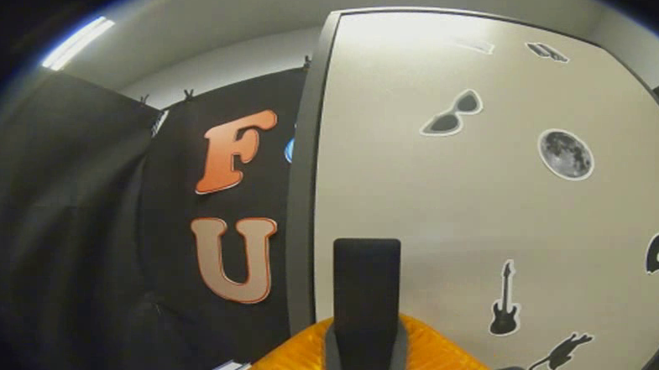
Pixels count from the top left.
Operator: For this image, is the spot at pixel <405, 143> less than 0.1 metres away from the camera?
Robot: Nope
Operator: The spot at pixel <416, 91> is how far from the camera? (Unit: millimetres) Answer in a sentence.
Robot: The z-distance from the camera to the spot at pixel <416, 91> is 193 millimetres.
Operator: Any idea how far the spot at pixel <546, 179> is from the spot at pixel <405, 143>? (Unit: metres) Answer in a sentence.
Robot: The segment joining the spot at pixel <546, 179> and the spot at pixel <405, 143> has a length of 0.106 metres.
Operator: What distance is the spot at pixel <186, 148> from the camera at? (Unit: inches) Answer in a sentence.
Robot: Relative to the camera, the spot at pixel <186, 148> sits at a depth of 30.6 inches.
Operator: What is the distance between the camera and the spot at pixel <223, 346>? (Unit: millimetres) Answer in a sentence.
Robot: In camera coordinates, the spot at pixel <223, 346> has a depth of 582 millimetres.
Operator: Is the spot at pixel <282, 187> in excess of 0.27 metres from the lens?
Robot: Yep
